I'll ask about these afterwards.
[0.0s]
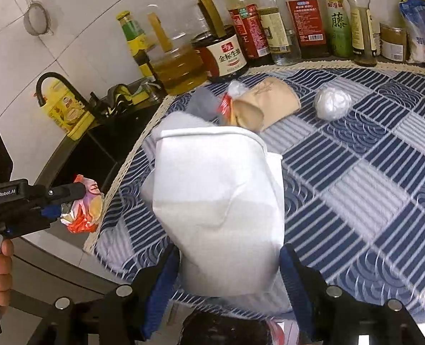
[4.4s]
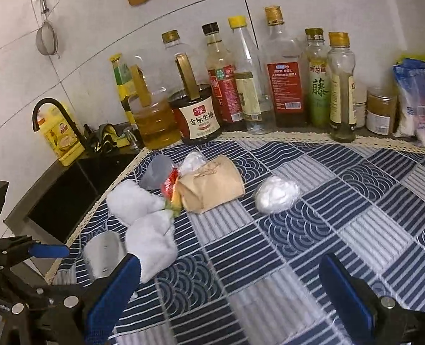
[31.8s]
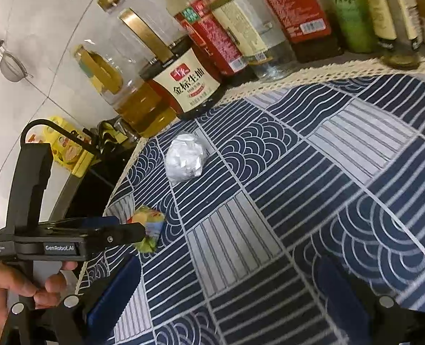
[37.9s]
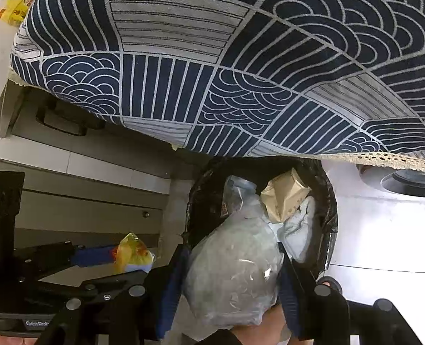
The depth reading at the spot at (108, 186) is 80.6 centimeters.
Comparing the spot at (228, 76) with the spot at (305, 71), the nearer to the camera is the spot at (305, 71).
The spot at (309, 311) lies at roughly 6.1 centimeters from the camera.
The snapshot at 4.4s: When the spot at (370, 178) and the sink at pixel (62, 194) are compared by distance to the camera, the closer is the spot at (370, 178).
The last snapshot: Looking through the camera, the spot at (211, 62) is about 15.1 centimeters away.
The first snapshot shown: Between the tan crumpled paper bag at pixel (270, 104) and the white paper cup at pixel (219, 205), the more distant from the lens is the tan crumpled paper bag.
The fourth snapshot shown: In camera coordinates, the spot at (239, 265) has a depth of 8.2 centimeters.
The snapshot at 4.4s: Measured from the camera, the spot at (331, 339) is 13.4 centimeters away.
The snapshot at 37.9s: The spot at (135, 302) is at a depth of 6.6 centimeters.
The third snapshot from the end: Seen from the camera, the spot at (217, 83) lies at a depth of 42.9 centimeters.
